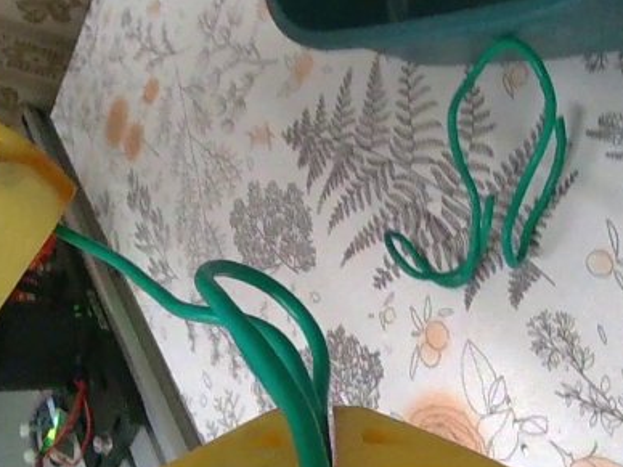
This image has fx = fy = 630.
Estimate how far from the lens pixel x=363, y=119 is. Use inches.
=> 10.9 in
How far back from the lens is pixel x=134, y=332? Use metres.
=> 0.410 m
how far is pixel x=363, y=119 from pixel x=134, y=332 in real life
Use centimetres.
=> 22.3 cm
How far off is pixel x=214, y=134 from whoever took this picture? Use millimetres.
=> 370 mm
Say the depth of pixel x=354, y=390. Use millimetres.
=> 264 mm
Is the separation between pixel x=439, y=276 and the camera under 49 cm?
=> yes
